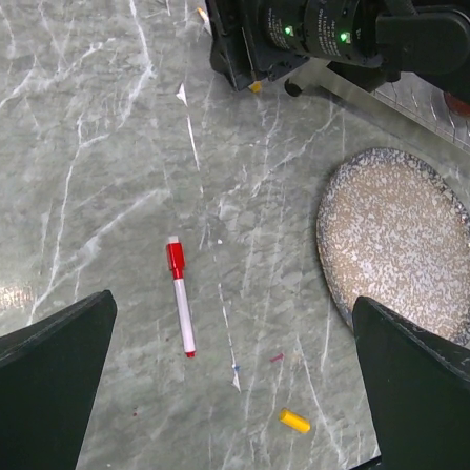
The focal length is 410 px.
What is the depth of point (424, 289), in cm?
51.9
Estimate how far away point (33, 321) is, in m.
0.327
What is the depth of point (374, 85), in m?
0.498
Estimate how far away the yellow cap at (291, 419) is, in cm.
41.0
